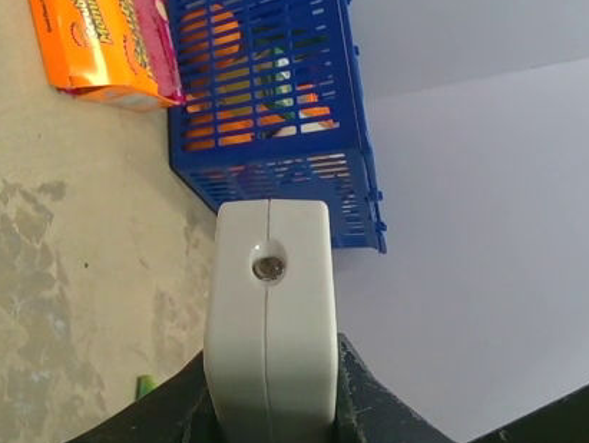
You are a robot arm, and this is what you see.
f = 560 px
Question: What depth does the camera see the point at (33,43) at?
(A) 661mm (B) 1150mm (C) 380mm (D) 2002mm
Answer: (C)

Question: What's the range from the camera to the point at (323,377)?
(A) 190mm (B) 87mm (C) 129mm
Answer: (B)

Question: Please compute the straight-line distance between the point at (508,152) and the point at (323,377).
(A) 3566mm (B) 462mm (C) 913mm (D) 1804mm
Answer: (C)

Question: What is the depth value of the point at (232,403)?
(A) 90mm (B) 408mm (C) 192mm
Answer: (A)

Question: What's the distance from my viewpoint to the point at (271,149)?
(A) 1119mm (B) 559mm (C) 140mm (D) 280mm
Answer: (B)

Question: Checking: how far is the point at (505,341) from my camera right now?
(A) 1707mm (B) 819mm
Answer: (B)

